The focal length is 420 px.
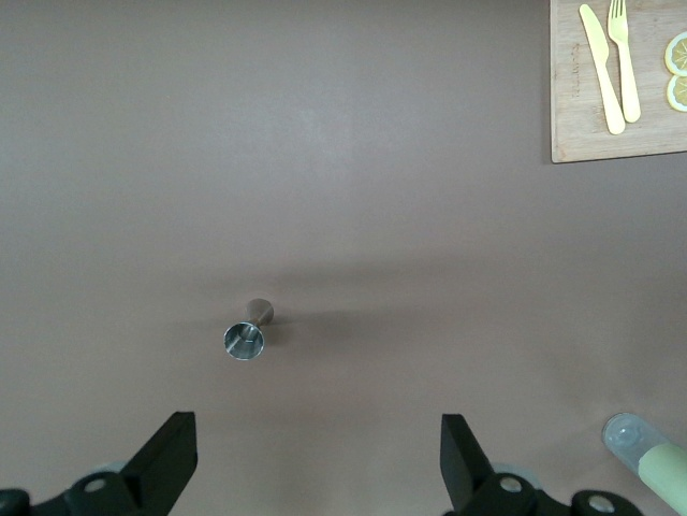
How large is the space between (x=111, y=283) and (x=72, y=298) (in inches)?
2.39

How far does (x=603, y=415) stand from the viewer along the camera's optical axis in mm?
674

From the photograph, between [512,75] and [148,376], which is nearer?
[512,75]

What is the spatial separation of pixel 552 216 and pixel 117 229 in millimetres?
619

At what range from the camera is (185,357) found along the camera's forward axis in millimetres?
617

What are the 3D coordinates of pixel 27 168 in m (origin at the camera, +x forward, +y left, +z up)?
(0.553, 0.429, 0.126)

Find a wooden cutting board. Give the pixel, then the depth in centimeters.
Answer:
[581,119], 56.6 centimeters

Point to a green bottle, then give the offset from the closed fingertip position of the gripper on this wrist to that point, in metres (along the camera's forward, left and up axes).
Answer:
[648,457], offset (0.426, -0.442, -0.216)

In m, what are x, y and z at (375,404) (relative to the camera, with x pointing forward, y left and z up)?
(0.648, -0.043, -0.221)

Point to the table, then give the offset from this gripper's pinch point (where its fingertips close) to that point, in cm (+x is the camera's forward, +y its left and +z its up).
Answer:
(429, 216), offset (43.0, -12.8, 12.8)

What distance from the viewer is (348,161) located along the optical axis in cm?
57.4

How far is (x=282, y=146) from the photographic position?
1.854 feet

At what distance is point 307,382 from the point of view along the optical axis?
635mm

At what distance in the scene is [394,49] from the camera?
54.8 cm

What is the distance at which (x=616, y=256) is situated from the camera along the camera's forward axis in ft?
2.036

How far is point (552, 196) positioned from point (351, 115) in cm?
31.0

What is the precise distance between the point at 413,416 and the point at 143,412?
1.370 ft

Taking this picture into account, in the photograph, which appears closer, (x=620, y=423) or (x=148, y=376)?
(x=148, y=376)

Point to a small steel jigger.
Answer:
(248, 332)

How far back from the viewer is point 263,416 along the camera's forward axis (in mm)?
642

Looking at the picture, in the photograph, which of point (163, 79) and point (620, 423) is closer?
point (163, 79)
